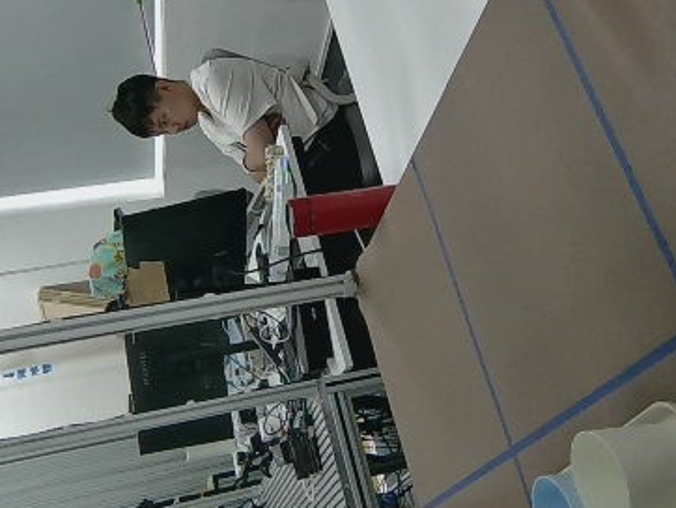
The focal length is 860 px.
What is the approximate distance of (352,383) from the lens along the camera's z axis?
6.751 feet

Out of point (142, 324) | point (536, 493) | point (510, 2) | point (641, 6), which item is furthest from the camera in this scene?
point (142, 324)

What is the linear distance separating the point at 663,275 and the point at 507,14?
317mm

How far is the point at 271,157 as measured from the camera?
2.35 m

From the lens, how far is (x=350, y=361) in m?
2.08

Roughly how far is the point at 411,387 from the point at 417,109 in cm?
43.9

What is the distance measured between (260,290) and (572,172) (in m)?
0.74

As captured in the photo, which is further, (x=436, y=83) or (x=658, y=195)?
(x=436, y=83)

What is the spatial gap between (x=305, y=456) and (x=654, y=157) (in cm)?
163.5

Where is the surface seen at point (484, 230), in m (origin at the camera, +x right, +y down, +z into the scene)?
(0.167, -0.027, 0.983)

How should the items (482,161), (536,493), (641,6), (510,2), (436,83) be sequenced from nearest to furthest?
(641,6) < (536,493) < (510,2) < (482,161) < (436,83)

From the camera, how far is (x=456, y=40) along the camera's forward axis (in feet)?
3.94

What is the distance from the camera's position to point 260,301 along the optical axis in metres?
1.42

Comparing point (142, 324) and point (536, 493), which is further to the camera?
point (142, 324)

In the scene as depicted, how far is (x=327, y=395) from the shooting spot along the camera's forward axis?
6.642 feet

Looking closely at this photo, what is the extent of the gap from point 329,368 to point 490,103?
134.8 cm

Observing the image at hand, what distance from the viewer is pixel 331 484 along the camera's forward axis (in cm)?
205.8

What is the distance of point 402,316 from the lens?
1.30 meters

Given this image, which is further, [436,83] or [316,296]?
[316,296]

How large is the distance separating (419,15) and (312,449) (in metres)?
1.19

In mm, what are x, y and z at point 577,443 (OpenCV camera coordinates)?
(191, 150, 703)

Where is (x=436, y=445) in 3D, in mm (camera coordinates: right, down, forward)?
(139, 271, 1255)

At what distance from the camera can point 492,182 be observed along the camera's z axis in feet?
3.10
